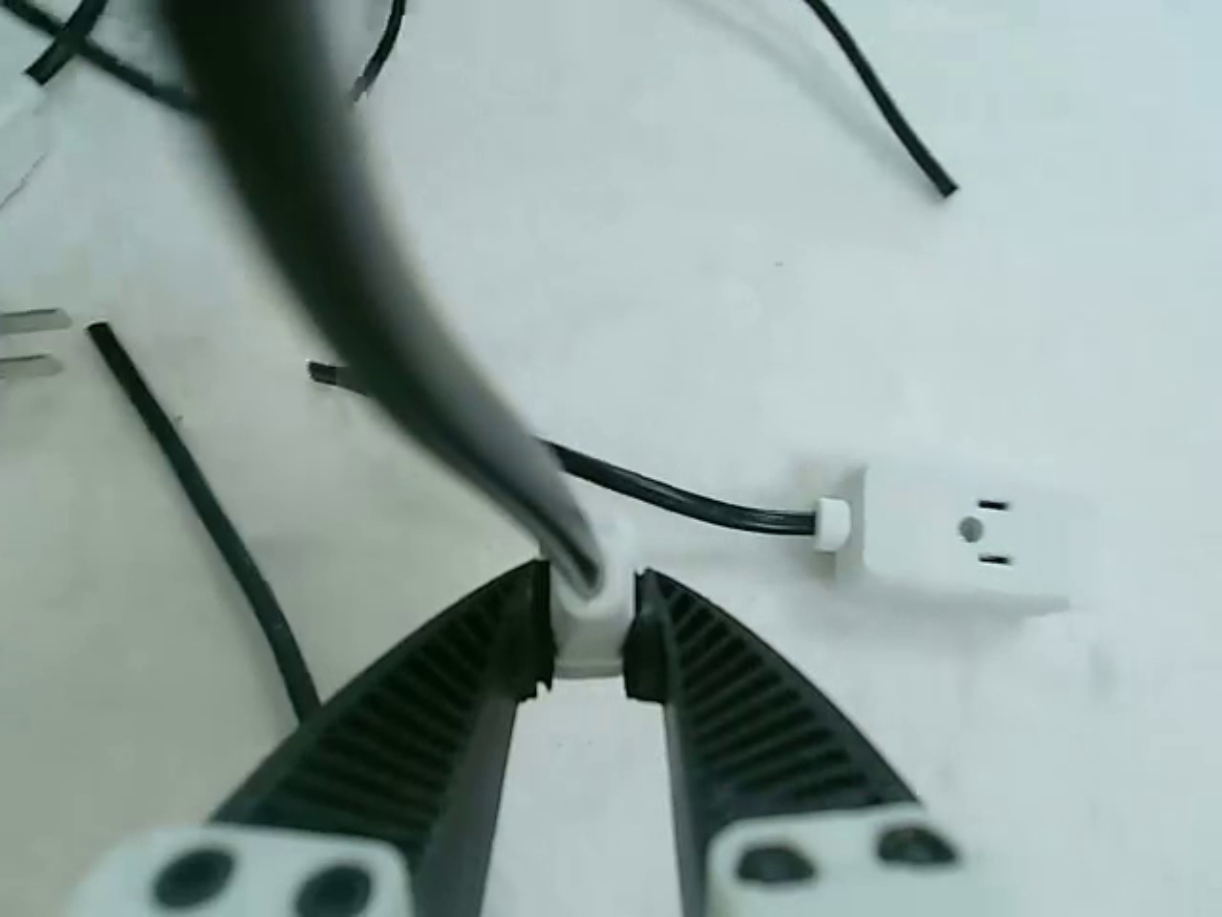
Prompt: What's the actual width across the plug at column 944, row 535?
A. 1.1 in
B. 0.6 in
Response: A

